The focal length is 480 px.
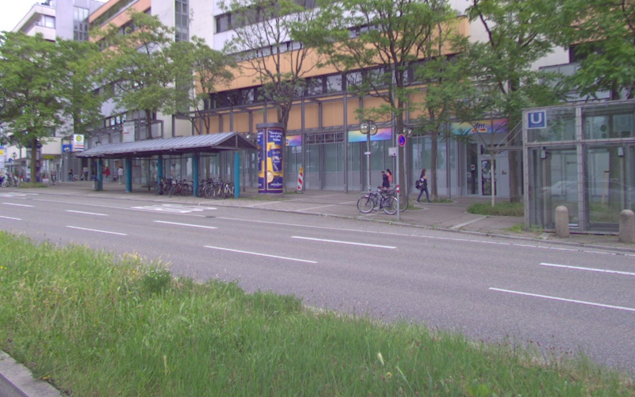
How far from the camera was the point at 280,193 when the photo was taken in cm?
2673

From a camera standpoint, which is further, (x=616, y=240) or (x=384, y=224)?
(x=384, y=224)

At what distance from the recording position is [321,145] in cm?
3207

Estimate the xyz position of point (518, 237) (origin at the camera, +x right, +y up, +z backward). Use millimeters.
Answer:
(5451, -1013, -13384)

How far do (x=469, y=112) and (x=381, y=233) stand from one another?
692 centimetres

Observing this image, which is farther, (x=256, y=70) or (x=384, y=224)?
(x=256, y=70)

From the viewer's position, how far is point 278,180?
87.0ft

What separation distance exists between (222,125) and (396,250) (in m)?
31.6

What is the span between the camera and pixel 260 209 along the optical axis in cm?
2195

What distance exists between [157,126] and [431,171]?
3069 centimetres

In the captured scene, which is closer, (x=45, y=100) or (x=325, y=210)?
(x=325, y=210)

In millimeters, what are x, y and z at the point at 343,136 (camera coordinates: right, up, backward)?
(2008, 4696, -37229)

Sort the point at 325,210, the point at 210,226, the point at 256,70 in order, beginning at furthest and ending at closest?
the point at 256,70
the point at 325,210
the point at 210,226

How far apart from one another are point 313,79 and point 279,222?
20.1 m

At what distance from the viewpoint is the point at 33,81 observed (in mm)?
35577

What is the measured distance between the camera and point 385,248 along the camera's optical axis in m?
11.2

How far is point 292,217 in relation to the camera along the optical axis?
19501mm

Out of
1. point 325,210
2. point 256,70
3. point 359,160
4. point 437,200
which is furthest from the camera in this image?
point 359,160

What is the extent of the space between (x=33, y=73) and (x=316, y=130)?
2218 centimetres

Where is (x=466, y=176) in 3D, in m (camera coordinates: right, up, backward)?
(9.03, 1.33, -29.42)

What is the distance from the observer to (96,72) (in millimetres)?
34655

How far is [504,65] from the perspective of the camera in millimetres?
18438

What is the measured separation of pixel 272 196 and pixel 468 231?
13.8 m
